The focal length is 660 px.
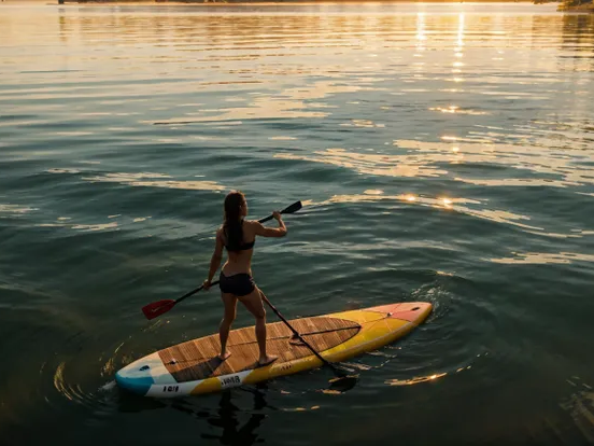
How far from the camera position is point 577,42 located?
6660cm

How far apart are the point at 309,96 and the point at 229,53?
1033 inches

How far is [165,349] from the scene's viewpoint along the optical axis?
10.7 metres

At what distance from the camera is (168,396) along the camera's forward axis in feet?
32.4

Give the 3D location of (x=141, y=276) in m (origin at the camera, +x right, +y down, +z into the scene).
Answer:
(-3.28, 1.12, 13.97)

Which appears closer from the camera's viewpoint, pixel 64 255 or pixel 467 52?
pixel 64 255

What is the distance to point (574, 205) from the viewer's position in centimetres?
1784

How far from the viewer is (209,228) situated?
657 inches

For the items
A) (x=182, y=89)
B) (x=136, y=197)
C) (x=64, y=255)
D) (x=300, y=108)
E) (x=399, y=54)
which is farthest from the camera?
(x=399, y=54)

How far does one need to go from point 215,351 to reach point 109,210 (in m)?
8.52

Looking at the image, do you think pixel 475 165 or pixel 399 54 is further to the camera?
pixel 399 54

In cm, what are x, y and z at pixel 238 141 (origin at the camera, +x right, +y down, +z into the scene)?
(-232, -322, 2612)

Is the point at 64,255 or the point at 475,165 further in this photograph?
the point at 475,165

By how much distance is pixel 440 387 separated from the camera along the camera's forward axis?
9966mm

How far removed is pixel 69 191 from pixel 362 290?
10.4m

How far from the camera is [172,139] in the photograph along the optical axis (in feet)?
87.1

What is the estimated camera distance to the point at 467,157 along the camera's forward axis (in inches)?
917

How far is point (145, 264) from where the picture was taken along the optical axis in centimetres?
1450

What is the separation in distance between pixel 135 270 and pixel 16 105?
23.7m

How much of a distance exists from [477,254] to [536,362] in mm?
4432

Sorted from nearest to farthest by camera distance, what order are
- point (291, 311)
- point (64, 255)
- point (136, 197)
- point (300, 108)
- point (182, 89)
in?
1. point (291, 311)
2. point (64, 255)
3. point (136, 197)
4. point (300, 108)
5. point (182, 89)

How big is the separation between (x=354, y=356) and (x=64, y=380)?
4.63m

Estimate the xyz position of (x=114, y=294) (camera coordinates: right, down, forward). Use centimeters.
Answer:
(-361, 142, 1313)
